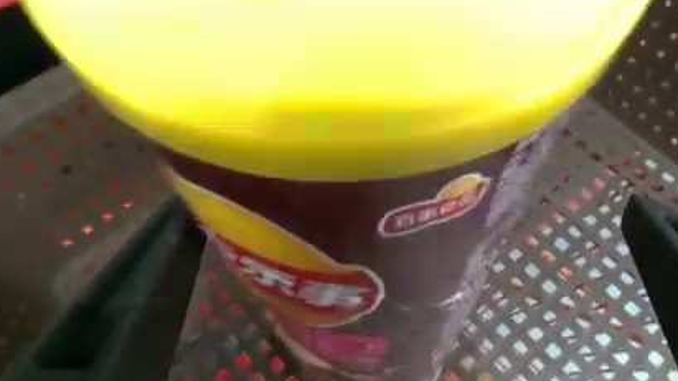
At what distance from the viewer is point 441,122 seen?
58 mm

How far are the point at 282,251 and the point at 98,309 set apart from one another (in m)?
0.029

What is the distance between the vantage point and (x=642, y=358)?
23.5 centimetres

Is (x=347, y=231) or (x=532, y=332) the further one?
(x=532, y=332)

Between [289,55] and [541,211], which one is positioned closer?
[289,55]

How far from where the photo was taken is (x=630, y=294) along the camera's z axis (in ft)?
0.814

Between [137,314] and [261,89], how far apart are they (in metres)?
0.044

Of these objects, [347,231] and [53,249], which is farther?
[53,249]

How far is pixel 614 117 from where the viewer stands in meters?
0.291

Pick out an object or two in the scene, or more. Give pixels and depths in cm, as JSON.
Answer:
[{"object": "yellow lid", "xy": [335, 51], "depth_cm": 6.1}]

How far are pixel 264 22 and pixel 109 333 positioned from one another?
5.1 centimetres

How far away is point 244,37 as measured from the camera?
63 mm

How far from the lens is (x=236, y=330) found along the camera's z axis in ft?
0.848

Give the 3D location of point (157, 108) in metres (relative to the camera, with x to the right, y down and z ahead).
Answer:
(-0.020, -0.009, 0.063)

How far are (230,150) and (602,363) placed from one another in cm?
23.6

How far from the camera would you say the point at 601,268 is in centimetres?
25.5

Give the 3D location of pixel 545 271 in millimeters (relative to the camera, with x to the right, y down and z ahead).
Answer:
(102, 40, 257)

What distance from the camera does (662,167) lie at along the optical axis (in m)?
0.276
